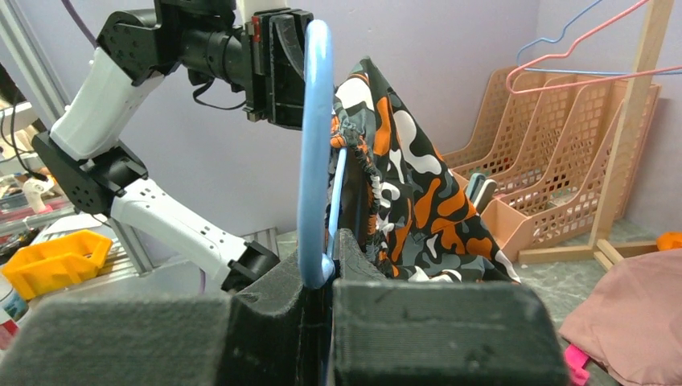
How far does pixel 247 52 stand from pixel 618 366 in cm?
55.1

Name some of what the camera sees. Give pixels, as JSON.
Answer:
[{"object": "hanger", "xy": [315, 121]}]

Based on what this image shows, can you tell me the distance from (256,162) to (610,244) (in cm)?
70.1

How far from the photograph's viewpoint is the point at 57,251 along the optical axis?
824 mm

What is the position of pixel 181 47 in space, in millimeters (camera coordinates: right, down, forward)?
(-173, -149, 360)

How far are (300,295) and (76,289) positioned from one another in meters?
0.920

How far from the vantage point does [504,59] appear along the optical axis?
2.789 feet

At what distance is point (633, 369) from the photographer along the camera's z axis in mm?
411

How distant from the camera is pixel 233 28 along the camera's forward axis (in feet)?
1.116

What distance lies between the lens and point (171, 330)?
31 millimetres

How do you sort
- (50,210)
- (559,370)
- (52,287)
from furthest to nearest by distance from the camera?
(50,210)
(52,287)
(559,370)

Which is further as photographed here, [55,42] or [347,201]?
[55,42]

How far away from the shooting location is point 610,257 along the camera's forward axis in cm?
58.3

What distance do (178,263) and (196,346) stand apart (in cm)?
86.1

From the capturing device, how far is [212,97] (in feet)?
2.286

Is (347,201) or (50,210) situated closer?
(347,201)

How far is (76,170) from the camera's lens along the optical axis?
0.463 meters

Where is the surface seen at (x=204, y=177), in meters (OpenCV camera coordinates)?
(-0.313, -0.031, 0.764)
